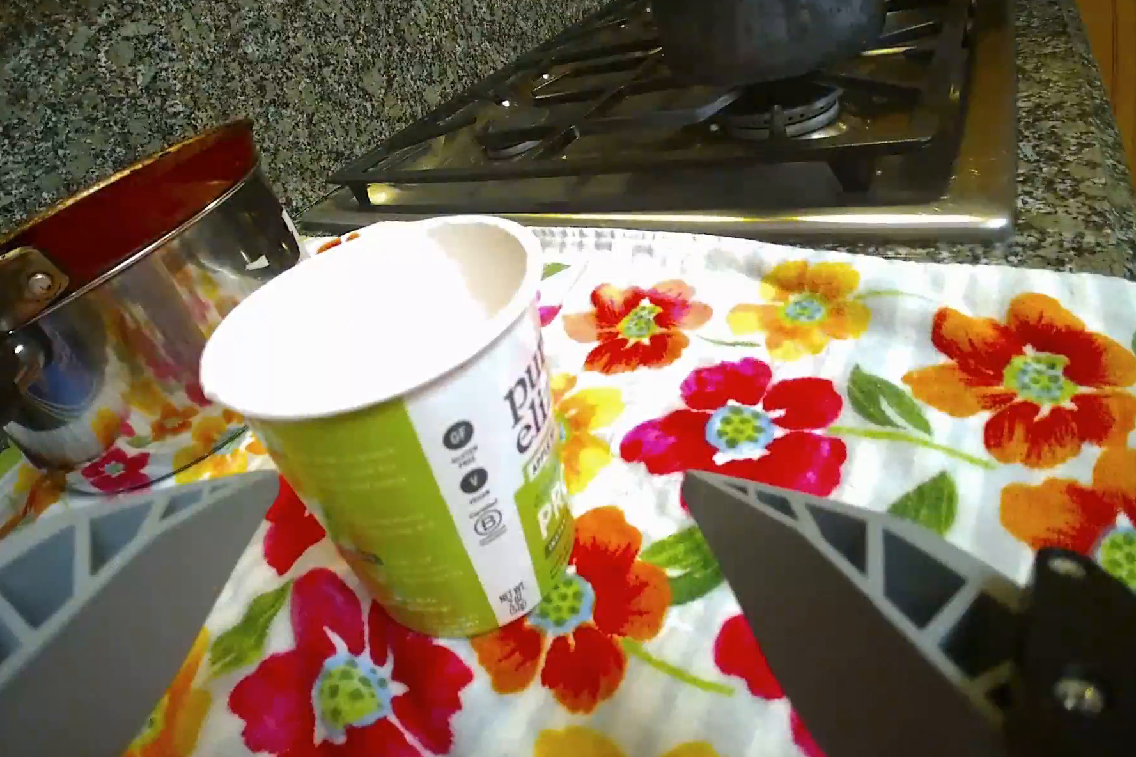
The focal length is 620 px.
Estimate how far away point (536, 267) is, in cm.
14.0
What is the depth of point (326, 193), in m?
0.643
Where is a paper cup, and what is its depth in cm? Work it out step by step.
Location: (367, 333)
Edges: (361, 235), (406, 625)
Apparent size = sqrt((406 - 361)^2 + (625 - 235)^2) = 393 px
Actual size ≈ 11.3 cm
Depth = focal length * actual size / apparent size = 620 * 11.3 / 393 = 17.8 cm
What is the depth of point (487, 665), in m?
0.160
